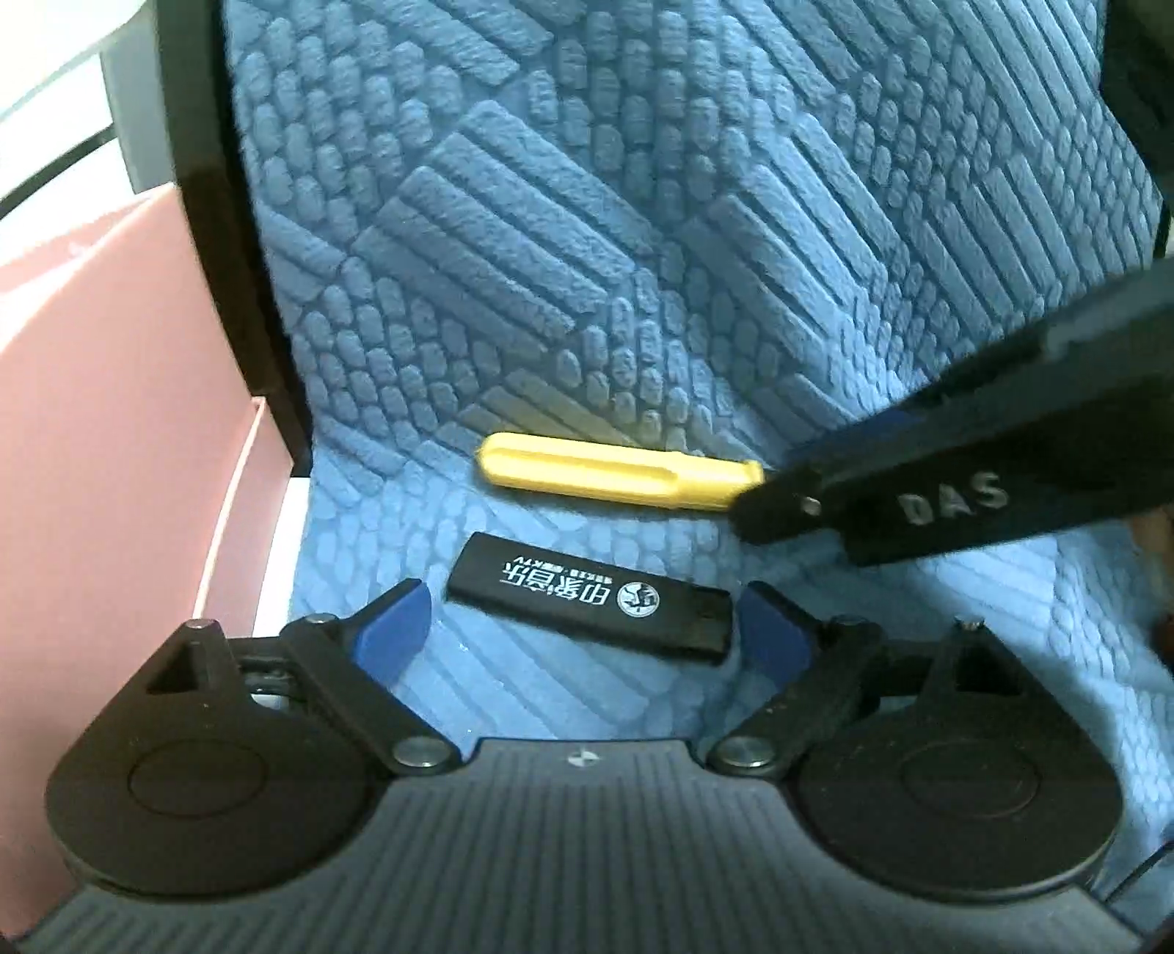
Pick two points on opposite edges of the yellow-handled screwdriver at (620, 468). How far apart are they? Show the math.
Real size ≈ 1.8 cm
Endpoints: (616, 501), (623, 446)
Apparent size = √((623 - 616)² + (501 - 446)²) = 55 px
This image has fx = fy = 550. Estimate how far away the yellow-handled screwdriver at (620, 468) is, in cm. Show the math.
Distance = focal length × real size / apparent size = 550 × 1.8 / 55 = 18.0 cm
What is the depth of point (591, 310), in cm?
15.9
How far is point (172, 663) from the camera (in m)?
0.07
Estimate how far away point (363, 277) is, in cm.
14.3
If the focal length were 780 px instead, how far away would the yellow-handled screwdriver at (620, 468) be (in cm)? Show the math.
Distance = focal length × real size / apparent size = 780 × 1.8 / 55 = 25.5 cm
